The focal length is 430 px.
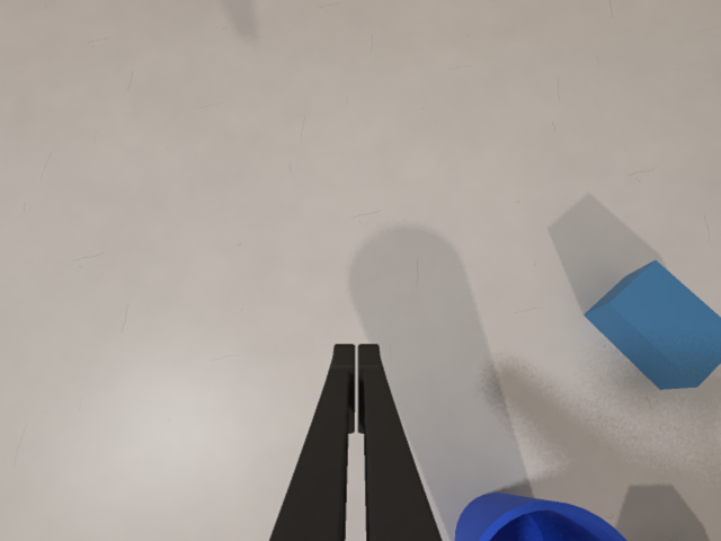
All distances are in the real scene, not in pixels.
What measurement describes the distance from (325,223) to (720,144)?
0.276m

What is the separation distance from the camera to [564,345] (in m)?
0.257

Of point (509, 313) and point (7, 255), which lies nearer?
point (509, 313)

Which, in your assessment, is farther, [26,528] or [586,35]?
[586,35]

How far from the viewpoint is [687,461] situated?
23.5 centimetres

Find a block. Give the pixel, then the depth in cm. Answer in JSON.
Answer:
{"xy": [660, 327], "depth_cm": 22.7}

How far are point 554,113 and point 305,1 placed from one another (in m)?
0.216

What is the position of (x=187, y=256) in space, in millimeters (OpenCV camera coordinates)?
(-115, -9, 284)

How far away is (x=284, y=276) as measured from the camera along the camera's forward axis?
0.277 meters

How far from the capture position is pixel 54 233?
294 mm

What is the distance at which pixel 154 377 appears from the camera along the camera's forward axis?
26.1cm

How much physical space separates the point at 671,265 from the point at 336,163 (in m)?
0.226

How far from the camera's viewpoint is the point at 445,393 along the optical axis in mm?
251

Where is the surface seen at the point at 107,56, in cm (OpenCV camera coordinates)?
(-20.0, -16.9, 34.0)

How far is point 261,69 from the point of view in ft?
1.082

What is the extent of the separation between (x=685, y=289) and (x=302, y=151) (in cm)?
24.9

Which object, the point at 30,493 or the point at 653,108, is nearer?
the point at 30,493

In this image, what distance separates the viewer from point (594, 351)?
0.255 m
